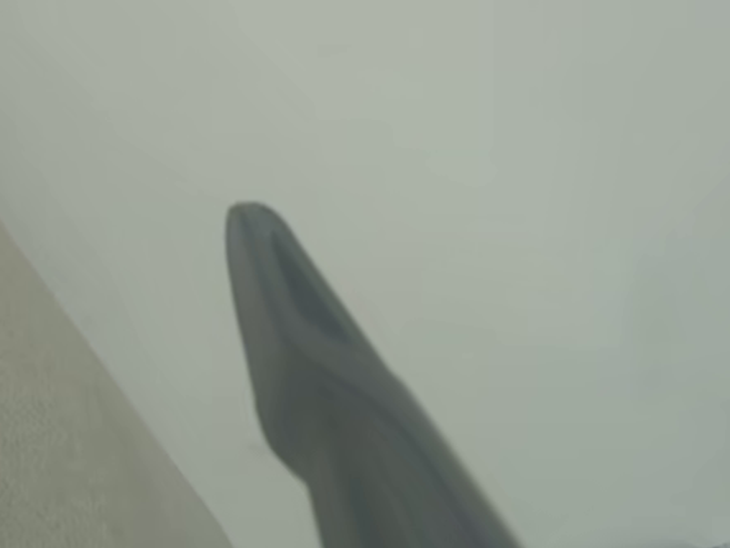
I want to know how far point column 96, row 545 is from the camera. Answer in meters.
Roughly 0.415 meters.
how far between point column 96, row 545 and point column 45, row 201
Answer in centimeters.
They're about 36.0 centimeters apart.
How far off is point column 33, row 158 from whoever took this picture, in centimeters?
Its depth is about 64.6 centimeters.
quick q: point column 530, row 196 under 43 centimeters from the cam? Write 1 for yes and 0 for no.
0
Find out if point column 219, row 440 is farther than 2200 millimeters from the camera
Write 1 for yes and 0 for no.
0
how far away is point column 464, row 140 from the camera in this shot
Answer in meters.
Roughly 0.775 meters.
